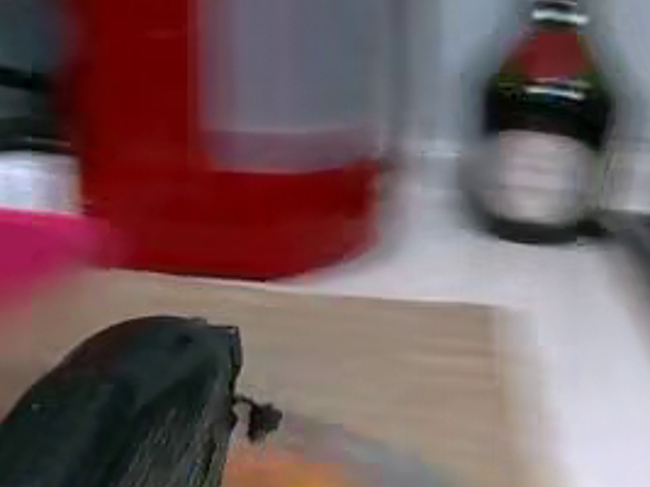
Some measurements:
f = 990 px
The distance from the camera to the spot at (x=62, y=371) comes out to 8.3 centimeters.
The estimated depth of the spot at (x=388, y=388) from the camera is 33.6 centimeters.
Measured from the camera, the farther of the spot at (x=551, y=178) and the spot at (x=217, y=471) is the spot at (x=551, y=178).
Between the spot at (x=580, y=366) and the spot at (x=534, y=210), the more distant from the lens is the spot at (x=534, y=210).
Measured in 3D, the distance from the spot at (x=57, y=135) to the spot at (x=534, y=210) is 24.6 centimeters.
